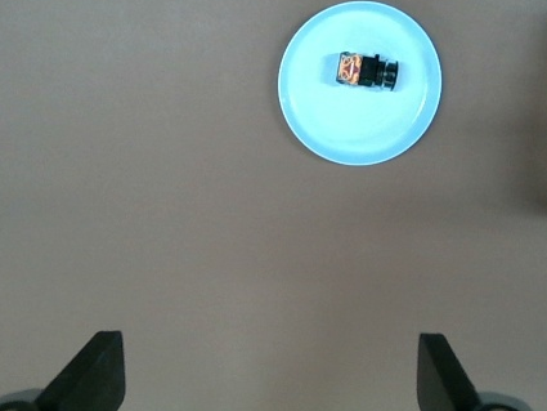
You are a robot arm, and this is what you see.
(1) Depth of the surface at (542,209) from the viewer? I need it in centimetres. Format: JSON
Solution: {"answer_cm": 59.6}
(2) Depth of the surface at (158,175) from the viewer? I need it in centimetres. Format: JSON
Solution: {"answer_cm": 63.1}
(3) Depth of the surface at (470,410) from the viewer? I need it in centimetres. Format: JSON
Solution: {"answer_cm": 11.5}
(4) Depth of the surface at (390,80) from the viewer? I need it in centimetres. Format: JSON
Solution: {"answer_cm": 54.8}
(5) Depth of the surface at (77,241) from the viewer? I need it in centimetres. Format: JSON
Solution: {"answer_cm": 66.8}
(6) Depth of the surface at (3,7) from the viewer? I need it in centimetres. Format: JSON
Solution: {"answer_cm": 59.1}
